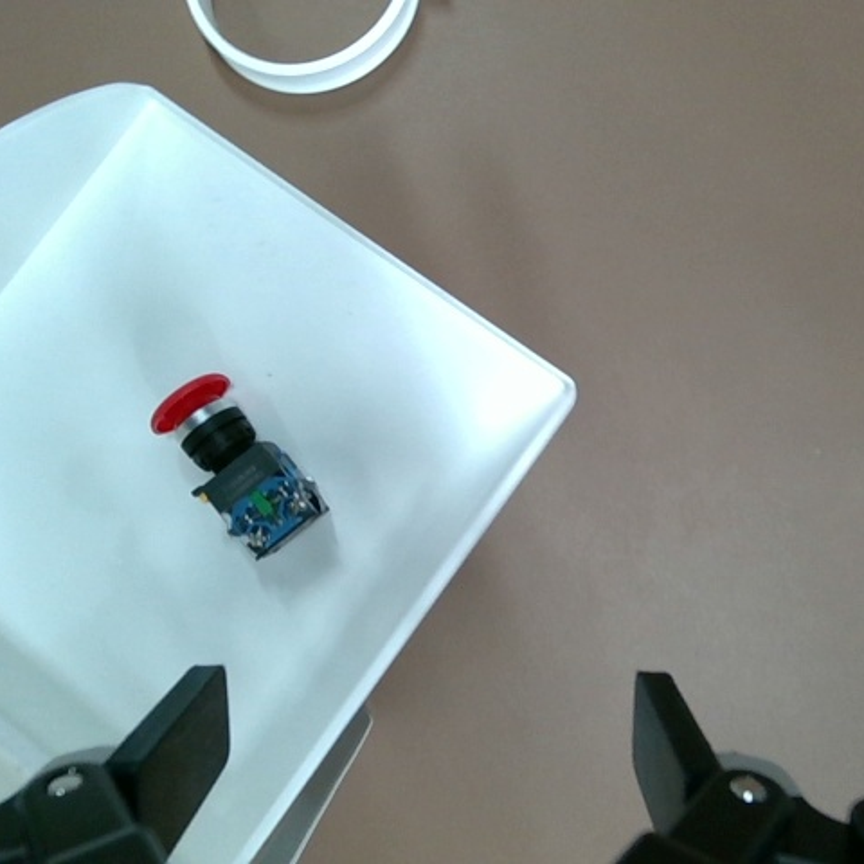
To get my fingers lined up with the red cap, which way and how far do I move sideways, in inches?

left by 4.3

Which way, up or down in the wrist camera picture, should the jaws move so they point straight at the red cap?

up

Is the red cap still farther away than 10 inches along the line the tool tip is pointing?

No

